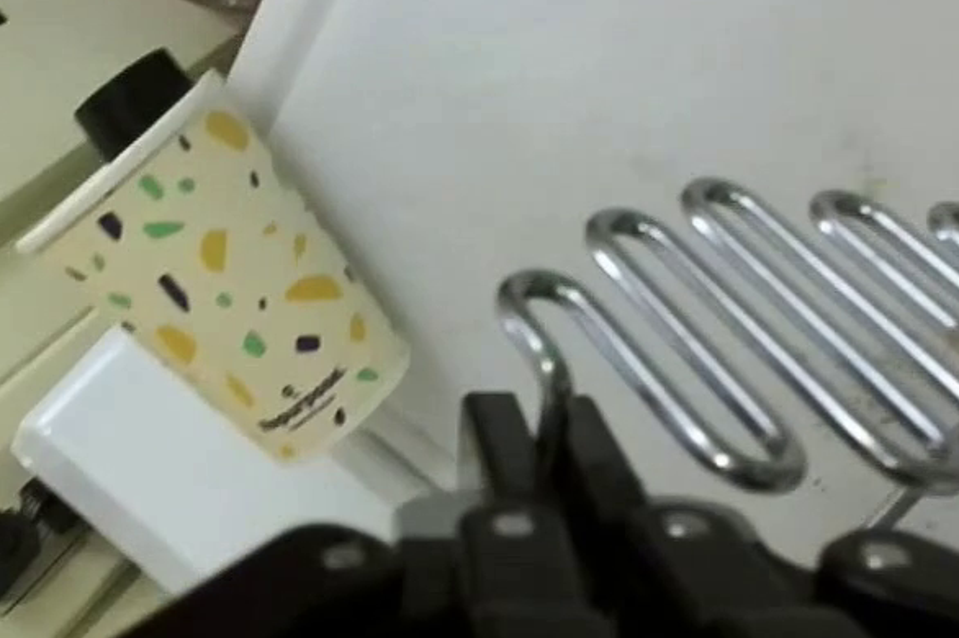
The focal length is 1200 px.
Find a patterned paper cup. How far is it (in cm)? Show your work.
Pixel: (192, 244)
Endpoints: (116, 160), (354, 428)
Apparent size = √((354 − 116)² + (428 − 160)²) = 358 px
Actual size ≈ 11.3 cm
Depth = focal length × actual size ÷ apparent size = 1200 × 11.3 ÷ 358 = 37.9 cm
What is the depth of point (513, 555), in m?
0.12
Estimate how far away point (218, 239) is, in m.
0.36
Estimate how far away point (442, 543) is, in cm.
13.3
